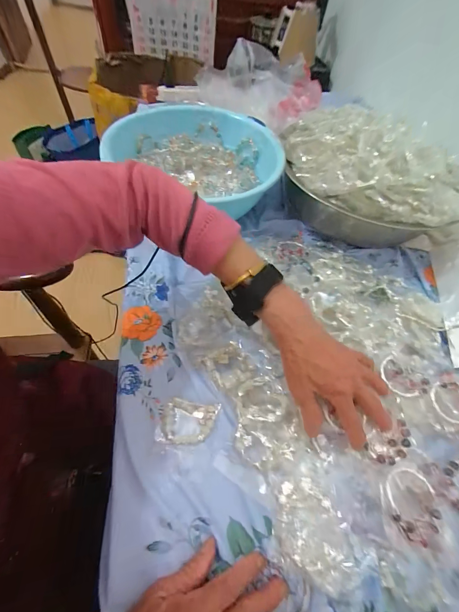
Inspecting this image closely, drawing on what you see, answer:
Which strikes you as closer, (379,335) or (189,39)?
(379,335)

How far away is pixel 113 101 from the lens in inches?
37.05

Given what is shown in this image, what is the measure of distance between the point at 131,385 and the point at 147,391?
0.071ft

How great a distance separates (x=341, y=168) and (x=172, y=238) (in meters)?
0.328

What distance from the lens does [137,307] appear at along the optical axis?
398 millimetres

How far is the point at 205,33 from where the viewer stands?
1.092 metres

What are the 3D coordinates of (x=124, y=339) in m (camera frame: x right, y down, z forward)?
(-0.147, 0.047, 0.368)

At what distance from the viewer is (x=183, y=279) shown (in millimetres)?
440

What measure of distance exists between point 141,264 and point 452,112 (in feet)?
6.170

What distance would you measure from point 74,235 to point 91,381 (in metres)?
0.367

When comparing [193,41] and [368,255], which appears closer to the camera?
[368,255]

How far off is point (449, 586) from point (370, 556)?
8.5 cm

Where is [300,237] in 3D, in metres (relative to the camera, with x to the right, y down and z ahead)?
(0.143, -0.137, 0.527)

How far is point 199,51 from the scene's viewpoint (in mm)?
1173

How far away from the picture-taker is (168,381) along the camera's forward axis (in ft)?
1.118

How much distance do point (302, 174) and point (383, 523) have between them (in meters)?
0.498

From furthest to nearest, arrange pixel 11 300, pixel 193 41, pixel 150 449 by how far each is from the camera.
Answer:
pixel 193 41, pixel 11 300, pixel 150 449

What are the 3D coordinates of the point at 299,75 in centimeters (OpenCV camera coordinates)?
(17.9, -58.6, 67.0)

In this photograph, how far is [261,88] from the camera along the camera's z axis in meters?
0.730

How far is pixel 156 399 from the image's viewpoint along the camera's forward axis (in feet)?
1.075

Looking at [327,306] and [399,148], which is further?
[399,148]

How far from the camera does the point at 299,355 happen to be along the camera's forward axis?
27.0 centimetres

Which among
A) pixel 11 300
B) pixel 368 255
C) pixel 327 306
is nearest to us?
pixel 327 306
